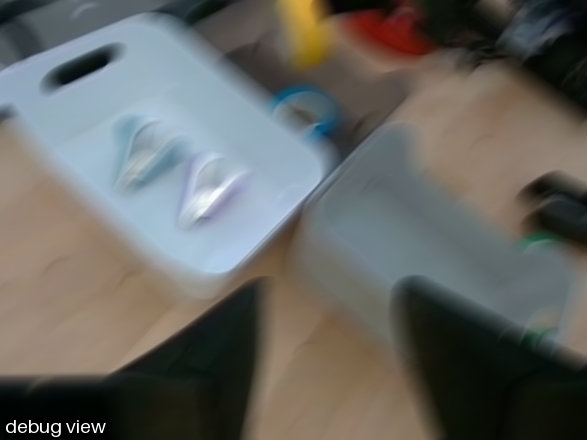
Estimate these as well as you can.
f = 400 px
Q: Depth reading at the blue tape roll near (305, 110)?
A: 39.3 centimeters
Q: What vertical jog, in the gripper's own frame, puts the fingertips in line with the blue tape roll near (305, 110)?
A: Up: 2.7 centimeters
